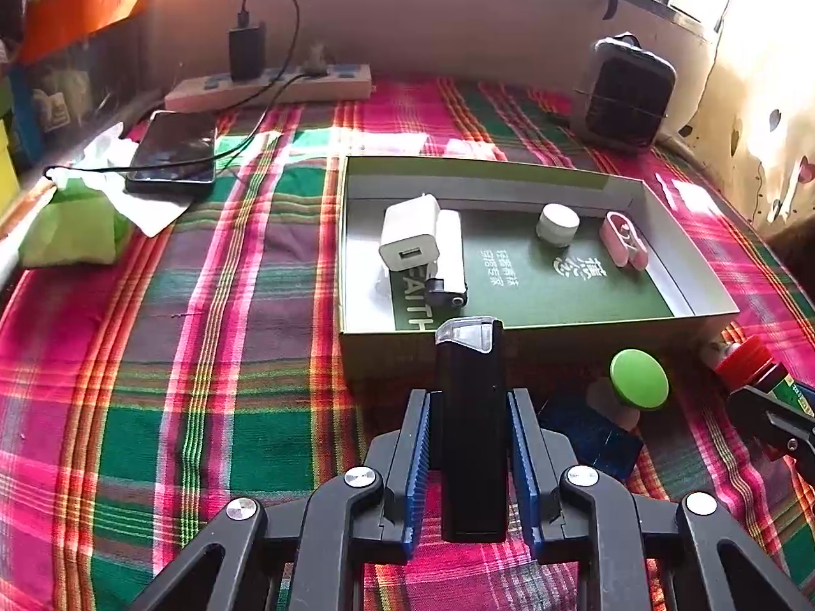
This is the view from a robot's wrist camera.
1. Which way, closer to the camera or farther from it, must the pink clip at pixel x=623, y=240 be carried to arrive at the shallow green-lined cardboard box at pixel x=530, y=331?
closer
2. would the shallow green-lined cardboard box at pixel x=530, y=331 travel farther from the camera or closer to it on its way to the small white round jar at pixel x=557, y=223?
farther
3. Looking at the picture, is the shallow green-lined cardboard box at pixel x=530, y=331 down or up from the small white round jar at pixel x=557, y=223? Just say which.
down
4. Would a person carrying the white charger cube at pixel x=409, y=240 over to the pink clip at pixel x=623, y=240 have to move it toward the right or the left side of the photo?
right
5. Does the small white round jar at pixel x=557, y=223 stay within the width that fits between gripper fingers opened to 2.1 inches?
yes
